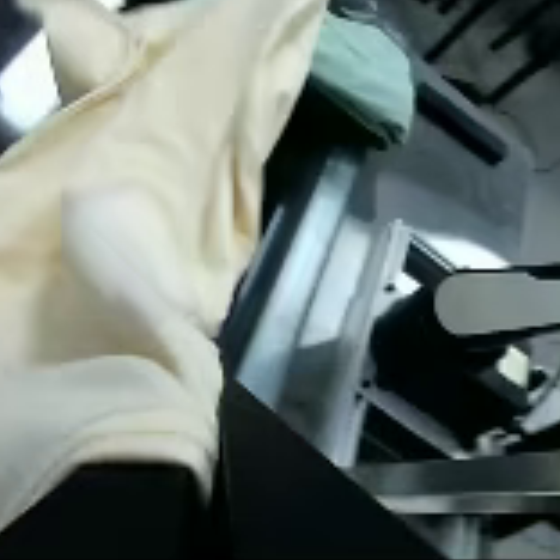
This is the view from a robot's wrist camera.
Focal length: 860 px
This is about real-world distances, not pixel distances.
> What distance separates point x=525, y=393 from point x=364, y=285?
19.1cm
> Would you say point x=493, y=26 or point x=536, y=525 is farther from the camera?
Point x=493, y=26
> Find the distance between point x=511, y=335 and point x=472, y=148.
49.1cm
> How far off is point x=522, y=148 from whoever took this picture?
123.0cm
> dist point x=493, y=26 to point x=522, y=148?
205.6cm
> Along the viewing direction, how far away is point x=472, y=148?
115.3cm
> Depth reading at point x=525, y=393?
77.9cm
